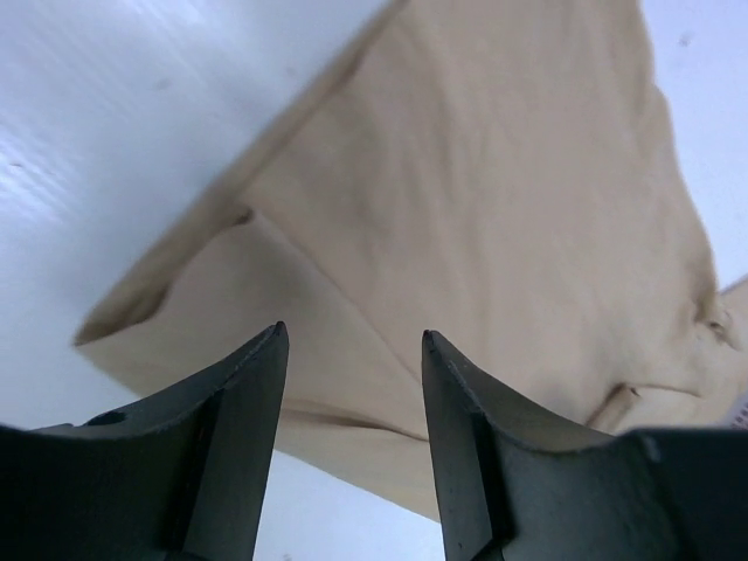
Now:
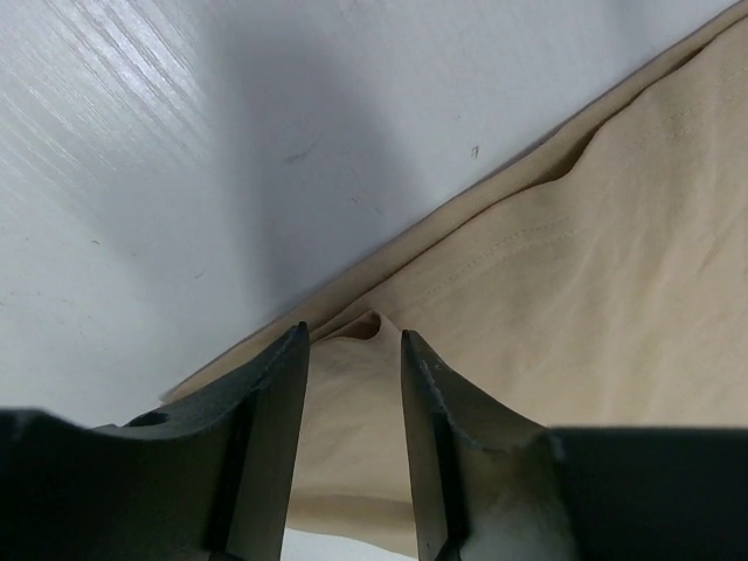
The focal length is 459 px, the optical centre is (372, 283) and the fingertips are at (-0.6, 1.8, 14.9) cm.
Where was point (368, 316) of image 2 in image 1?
[245, 211]
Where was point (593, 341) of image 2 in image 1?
[427, 223]
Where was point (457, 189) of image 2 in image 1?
[286, 100]
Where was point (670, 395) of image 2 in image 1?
[505, 268]
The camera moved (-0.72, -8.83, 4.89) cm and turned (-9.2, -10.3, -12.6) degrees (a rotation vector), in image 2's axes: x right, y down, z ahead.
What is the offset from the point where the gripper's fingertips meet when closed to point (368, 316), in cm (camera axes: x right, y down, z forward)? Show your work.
Same point in image 1: (245, 211)
Lens distortion: small
Corrected for the turn = (245, 211) rotated by (9.2, 10.3, 12.6) degrees = (353, 119)
Shift in y = 119 - 316 = -197 px
Pixels from centre = 119 - 283 = -164 px
Depth = (focal length * move down - pixels from centre * move ahead) / shift = (459 * (-8.83) - (-164) * 4.89) / (-197) = (-4052.97 - (-801.96)) / (-197) = -3251.01 / (-197) = 16.5 cm
Right of the camera = (x - centre x) * depth / focal length = (368 - 372) * 16.5 / 459 = -0.1 cm
Down from the camera = (y - centre y) * depth / focal length = (316 - 283) * 16.5 / 459 = 1.2 cm
Offset = (right, down, depth) - fingertips = (-0.1, 1.2, 16.5) - (-0.6, 1.8, 14.9) = (0.5, -0.6, 1.6) cm
If I closed now, would that point be between the fingertips? maybe
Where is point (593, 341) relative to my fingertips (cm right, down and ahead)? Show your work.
Same point in image 1: (427, 223)
Lens distortion: small
Corrected for the turn = (427, 223) rotated by (9.2, 10.3, 12.6) degrees = (538, 166)
Shift in y = 166 - 341 = -175 px
Pixels from centre = 166 - 283 = -117 px
Depth = (focal length * move down - pixels from centre * move ahead) / shift = (459 * (-8.83) - (-117) * 4.89) / (-175) = (-4052.97 - (-572.13)) / (-175) = -3480.84 / (-175) = 19.9 cm
Right of the camera = (x - centre x) * depth / focal length = (593 - 372) * 19.9 / 459 = 9.6 cm
Down from the camera = (y - centre y) * depth / focal length = (341 - 283) * 19.9 / 459 = 2.5 cm
Offset = (right, down, depth) - fingertips = (9.6, 2.5, 19.9) - (-0.6, 1.8, 14.9) = (10.2, 0.7, 5.0) cm
If I closed now, would that point be between the fingertips? no
